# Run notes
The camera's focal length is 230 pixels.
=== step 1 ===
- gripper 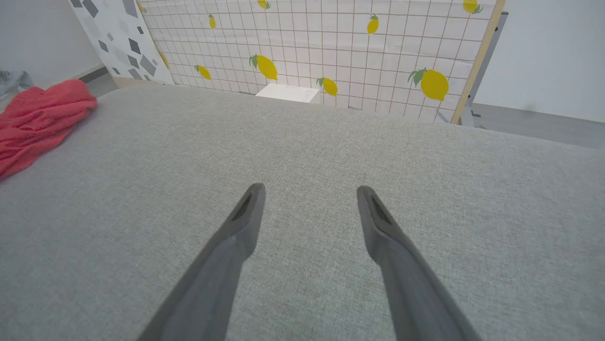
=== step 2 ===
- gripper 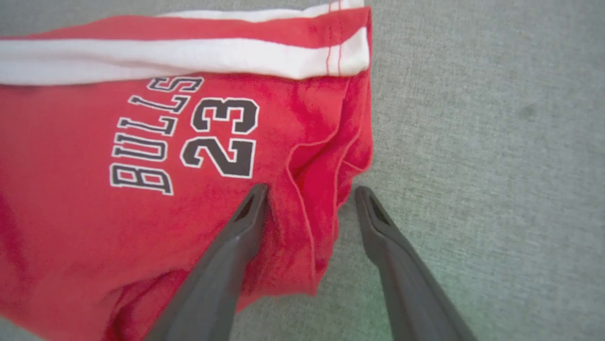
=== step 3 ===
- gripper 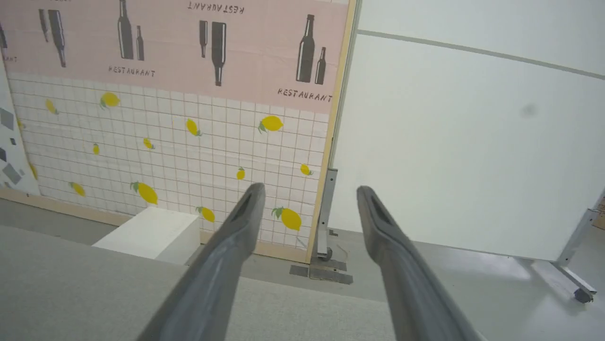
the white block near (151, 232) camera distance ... 0.806 m
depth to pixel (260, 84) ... 0.743 m
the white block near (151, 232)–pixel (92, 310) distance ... 0.548 m
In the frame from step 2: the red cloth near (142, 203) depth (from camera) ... 0.096 m
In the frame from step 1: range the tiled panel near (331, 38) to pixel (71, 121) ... 0.679 m
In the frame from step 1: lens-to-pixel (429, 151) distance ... 0.247 m
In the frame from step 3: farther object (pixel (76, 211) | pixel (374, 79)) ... pixel (76, 211)
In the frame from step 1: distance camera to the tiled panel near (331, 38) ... 0.729 m
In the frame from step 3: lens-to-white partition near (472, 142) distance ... 0.895 m
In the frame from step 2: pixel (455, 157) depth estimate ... 0.099 m
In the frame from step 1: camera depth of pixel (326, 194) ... 0.207 m
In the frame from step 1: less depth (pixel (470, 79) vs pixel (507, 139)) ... pixel (507, 139)
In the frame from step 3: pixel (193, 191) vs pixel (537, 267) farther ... pixel (537, 267)
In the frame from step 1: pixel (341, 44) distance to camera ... 0.728 m
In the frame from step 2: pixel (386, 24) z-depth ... 0.121 m
